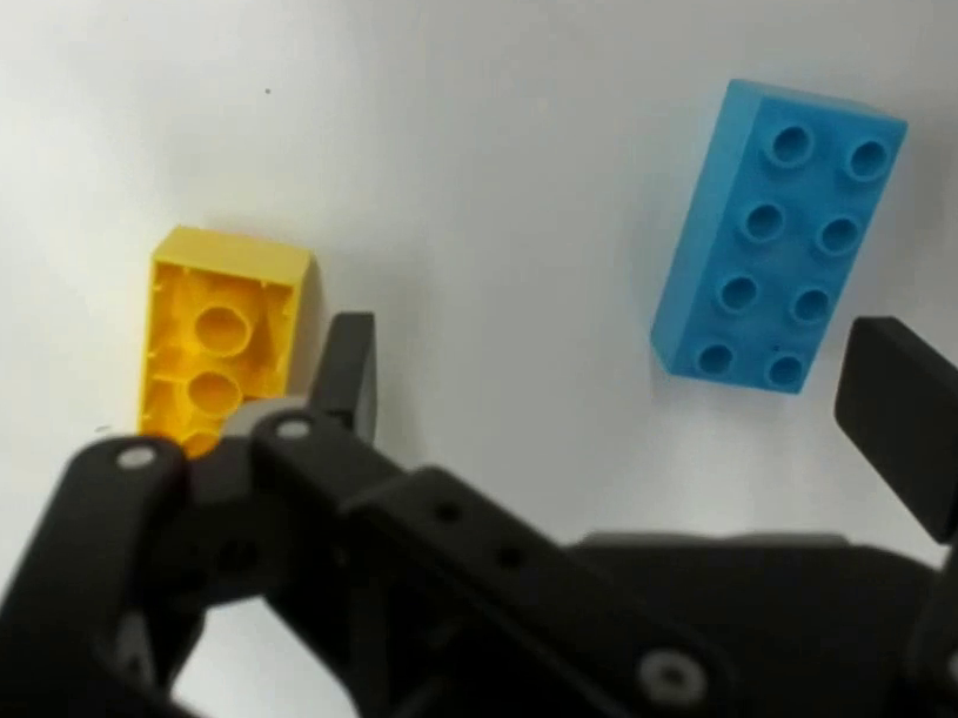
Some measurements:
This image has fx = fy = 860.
(1) Is the blue block at (781, 248) small enough across to fit a 3 inches opening? (yes/no)
Solution: Yes.
(2) Tell me how far into the scene the blue block at (781, 248) sits, measured from the camera. Use inches. Leave out the unit.
Solution: 6.9
(3) I'd like the real length of the blue block at (781, 248), please. Use inches. Leave out the unit.
Solution: 2.4
(4) Along the viewing direction, how far away is the yellow block at (226, 331)? Use inches. Leave out the unit.
Solution: 7.5
(5) Tell me the distance between the blue block at (781, 248) and the yellow block at (226, 331). Use inches. Leave out the unit.
Solution: 4.7
